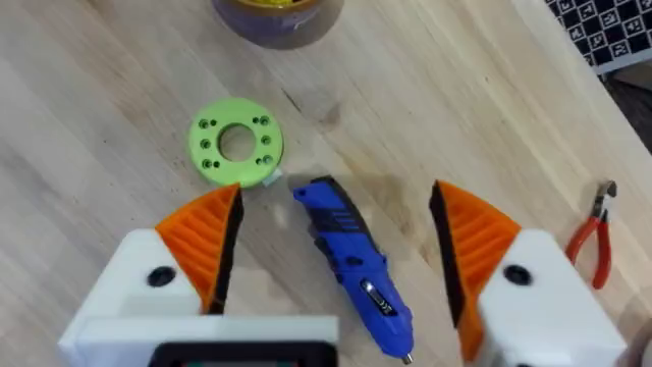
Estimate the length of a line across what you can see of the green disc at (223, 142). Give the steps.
Actual size ~ 8.8 cm
Edge pixels: (188, 142), (282, 142)
Size in the image = 282 - 188 = 94 px
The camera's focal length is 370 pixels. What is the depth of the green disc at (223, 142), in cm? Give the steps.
Distance from the camera = focal length * actual size / size in the image = 370 * 8.8 / 94 = 34.6 cm
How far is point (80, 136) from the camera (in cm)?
35.3
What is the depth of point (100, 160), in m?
0.357
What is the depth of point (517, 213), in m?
0.442
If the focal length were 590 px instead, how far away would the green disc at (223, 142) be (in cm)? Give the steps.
Distance from the camera = focal length * actual size / size in the image = 590 * 8.8 / 94 = 55.2 cm
